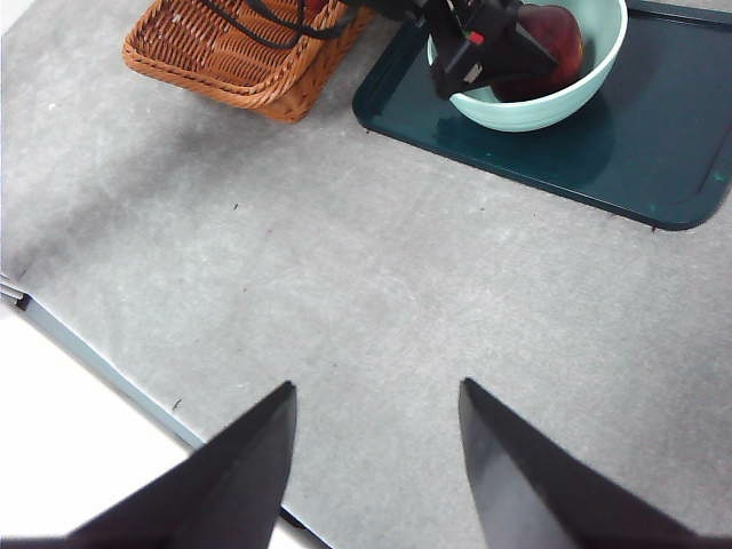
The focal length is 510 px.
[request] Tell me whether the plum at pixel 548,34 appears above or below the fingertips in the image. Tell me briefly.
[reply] In the image, the plum at pixel 548,34 is above the fingertips.
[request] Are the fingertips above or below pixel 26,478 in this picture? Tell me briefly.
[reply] The fingertips appear above pixel 26,478 in the picture.
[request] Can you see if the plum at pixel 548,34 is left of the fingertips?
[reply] no
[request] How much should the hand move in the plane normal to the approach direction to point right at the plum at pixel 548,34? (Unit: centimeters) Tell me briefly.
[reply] You'd move 10.4 centimeters right and 9.3 centimeters up.
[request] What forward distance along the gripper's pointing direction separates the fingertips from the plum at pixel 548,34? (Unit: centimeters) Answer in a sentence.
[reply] The gripper's remaining advance to be level with the plum at pixel 548,34 is 24.0 centimeters.
